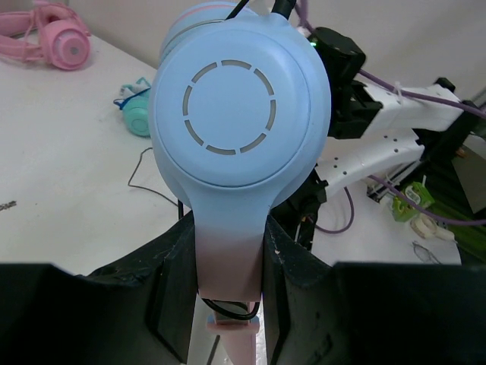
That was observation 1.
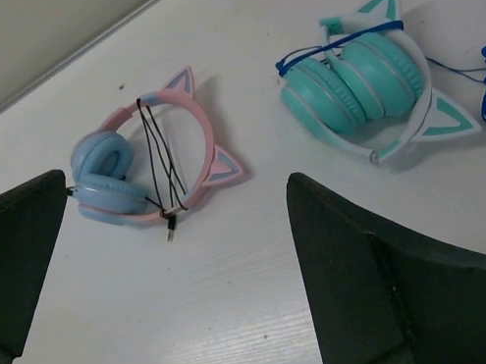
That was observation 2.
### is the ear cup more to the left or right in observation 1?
left

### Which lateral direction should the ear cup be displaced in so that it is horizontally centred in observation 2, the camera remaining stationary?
left

